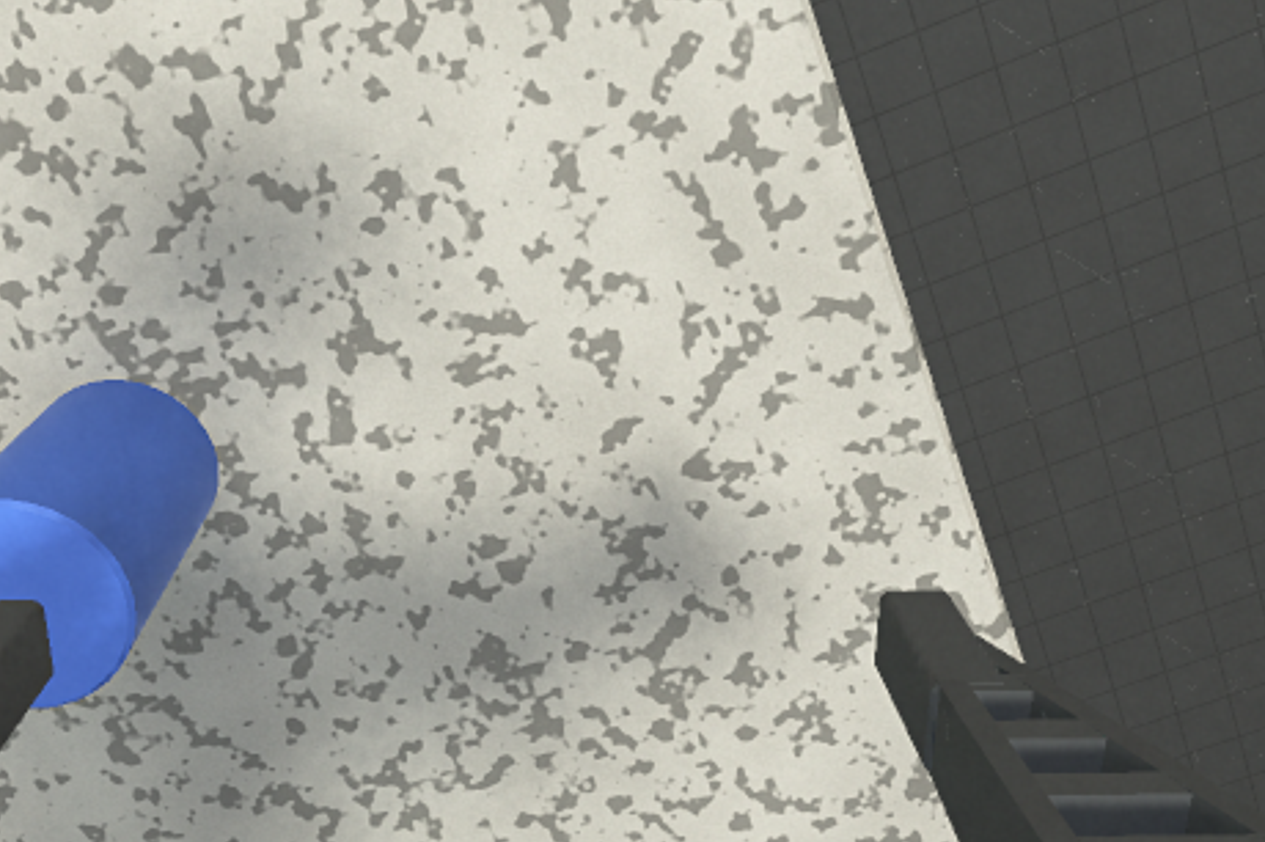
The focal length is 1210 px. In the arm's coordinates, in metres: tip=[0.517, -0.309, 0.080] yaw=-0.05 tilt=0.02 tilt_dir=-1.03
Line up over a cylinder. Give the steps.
Cylinder: pixel (70, 529)
Spot straight below the gripper: (491, 340)
Gap right in the picture ≈ -0.065 m
Gap up in the picture ≈ -0.012 m
Picture right, in the arm's axes = (cos(yaw), sin(yaw)) = (cos(-0.05), sin(-0.05)) = (0.999, -0.050)
Picture up, in the arm's axes = (-sin(yaw), cos(yaw)) = (0.050, 0.999)
Move = gap right · picture right + gap up · picture up = -0.065 · (0.999, -0.050) + (-0.012) · (0.050, 0.999) = (-0.066, -0.009) m
New position = tip + move = (0.517, -0.309) + (-0.066, -0.009) = (0.451, -0.318) m
Length of the move = √((-0.066)² + (-0.009)²) = 0.067 m
Already lined up (within 0.02 m)? 0.067 ≥ 0.02, so no
